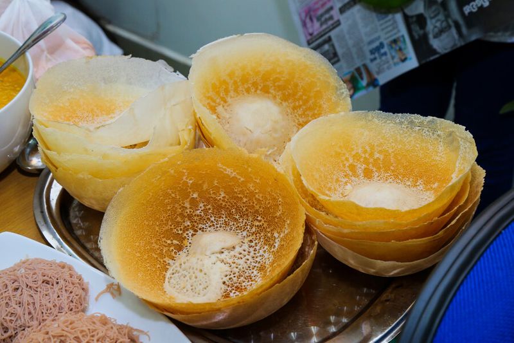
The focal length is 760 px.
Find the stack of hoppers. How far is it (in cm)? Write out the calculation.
Position in the image: (209, 239)
Edges: (101, 227), (315, 248)
Apparent size = √((315 - 101)² + (248 - 227)²) = 215 px
Actual size ≈ 16.0 cm
Depth = focal length × actual size / apparent size = 760 × 16.0 / 215 = 56.6 cm
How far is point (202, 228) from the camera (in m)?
0.59
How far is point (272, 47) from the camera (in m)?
0.63
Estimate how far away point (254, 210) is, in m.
0.59
